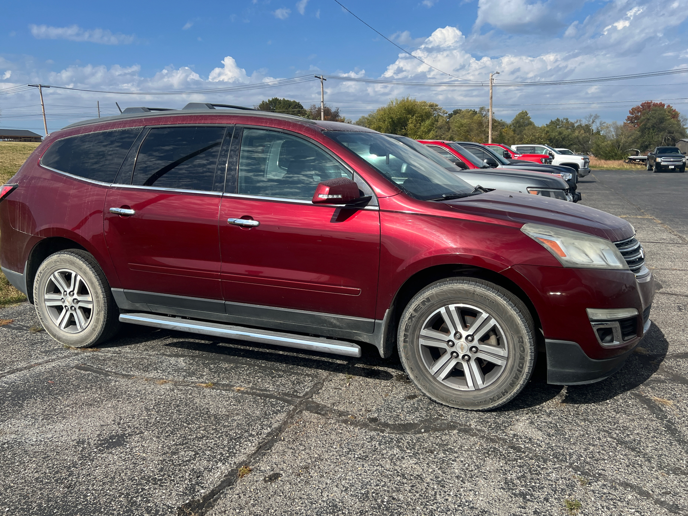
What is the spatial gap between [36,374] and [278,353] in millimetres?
1786

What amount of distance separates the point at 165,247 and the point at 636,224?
10.9 m

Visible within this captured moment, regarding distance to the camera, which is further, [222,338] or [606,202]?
[606,202]

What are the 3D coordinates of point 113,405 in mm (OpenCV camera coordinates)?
(-1484, 951, 3415)

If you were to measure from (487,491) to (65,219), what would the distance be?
3.70m

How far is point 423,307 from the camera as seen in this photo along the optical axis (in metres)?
3.28

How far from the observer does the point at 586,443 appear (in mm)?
2895

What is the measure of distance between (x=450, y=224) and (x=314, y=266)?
0.93 metres

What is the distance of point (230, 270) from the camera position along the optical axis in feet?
12.2

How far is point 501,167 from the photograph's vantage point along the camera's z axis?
11.6 metres

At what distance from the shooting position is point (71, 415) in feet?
10.8

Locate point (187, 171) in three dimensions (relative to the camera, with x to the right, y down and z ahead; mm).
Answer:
(-1163, -641, 3920)

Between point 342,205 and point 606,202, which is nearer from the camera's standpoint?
point 342,205

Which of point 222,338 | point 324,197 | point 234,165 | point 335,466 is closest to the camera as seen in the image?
point 335,466

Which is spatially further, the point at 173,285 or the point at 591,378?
the point at 173,285

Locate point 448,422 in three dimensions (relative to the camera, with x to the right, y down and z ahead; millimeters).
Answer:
(629, 994, 3151)

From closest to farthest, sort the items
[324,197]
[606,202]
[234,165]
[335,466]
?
[335,466]
[324,197]
[234,165]
[606,202]

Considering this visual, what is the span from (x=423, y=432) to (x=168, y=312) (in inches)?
85.9

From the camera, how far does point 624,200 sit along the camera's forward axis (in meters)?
17.0

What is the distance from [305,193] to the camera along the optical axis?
3572 millimetres

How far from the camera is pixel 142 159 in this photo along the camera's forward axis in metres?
4.10

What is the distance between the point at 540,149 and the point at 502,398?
30918mm

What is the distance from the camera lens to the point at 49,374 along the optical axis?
3.94m
